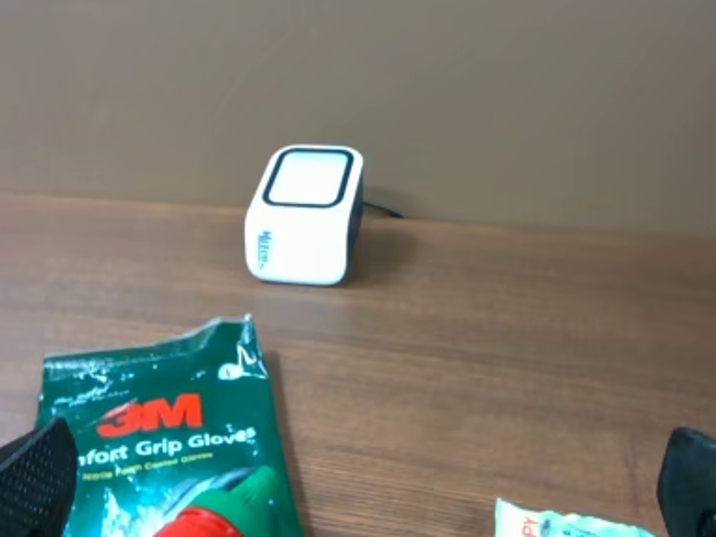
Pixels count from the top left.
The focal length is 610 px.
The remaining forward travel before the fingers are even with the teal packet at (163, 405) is 0.212 metres.
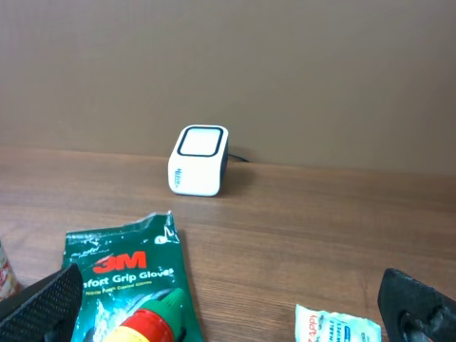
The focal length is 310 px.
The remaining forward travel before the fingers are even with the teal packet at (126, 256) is 0.212 metres.
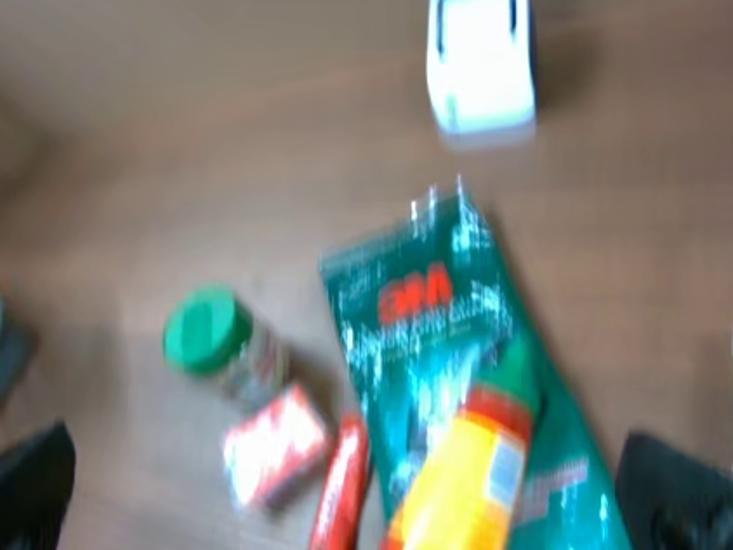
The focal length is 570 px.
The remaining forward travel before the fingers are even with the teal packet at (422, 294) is 0.297 metres.
